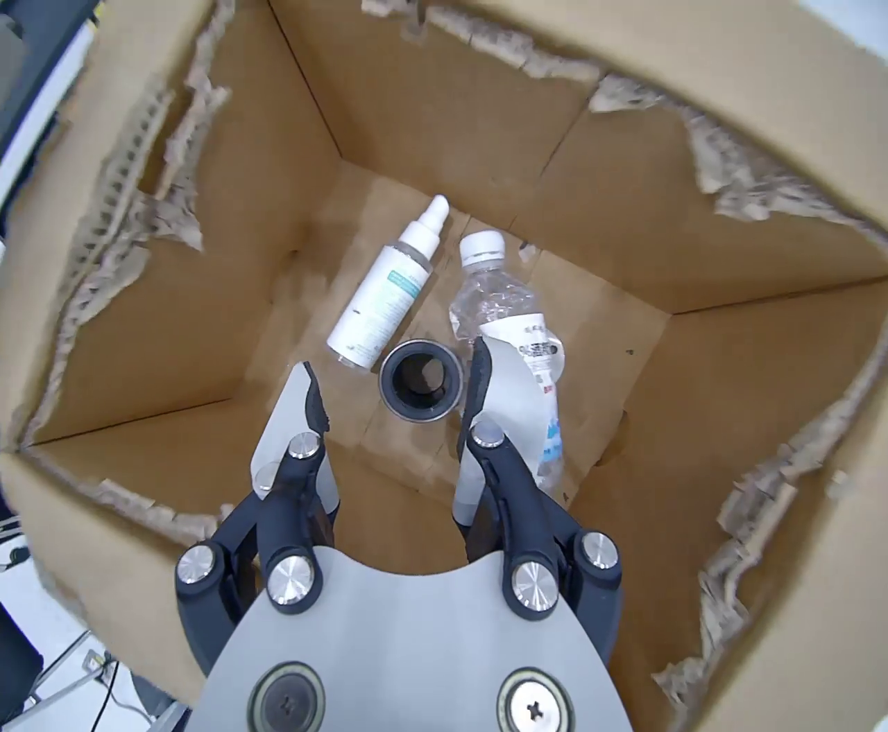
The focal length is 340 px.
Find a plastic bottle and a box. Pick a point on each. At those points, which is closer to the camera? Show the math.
Plastic bottle: pixel (399, 273), depth ≈ 23.4 cm
Box: pixel (689, 202), depth ≈ 14.0 cm
Compare the depths: 14.0 < 23.4
Answer: box
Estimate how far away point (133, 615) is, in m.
0.127
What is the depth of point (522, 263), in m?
0.260
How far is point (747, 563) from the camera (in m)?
0.118
